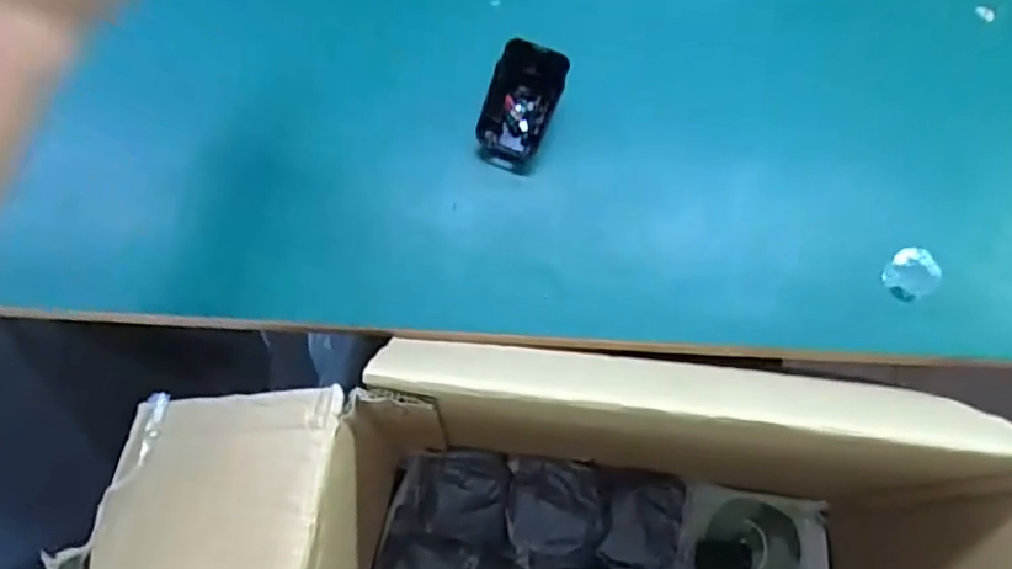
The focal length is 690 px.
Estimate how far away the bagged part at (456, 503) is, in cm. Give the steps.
Edges: (392, 501), (506, 500)
Physical size: about 8.4 cm
Size in the image = sqrt((506 - 392)^2 + (501 - 500)^2) = 114 px
Distance = focal length * physical size / size in the image = 690 * 8.4 / 114 = 50.8 cm
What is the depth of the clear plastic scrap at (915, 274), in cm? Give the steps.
Edges: (880, 275), (942, 275)
Physical size: about 3.9 cm
Size in the image = 942 - 880 = 62 px
Distance = focal length * physical size / size in the image = 690 * 3.9 / 62 = 43.4 cm
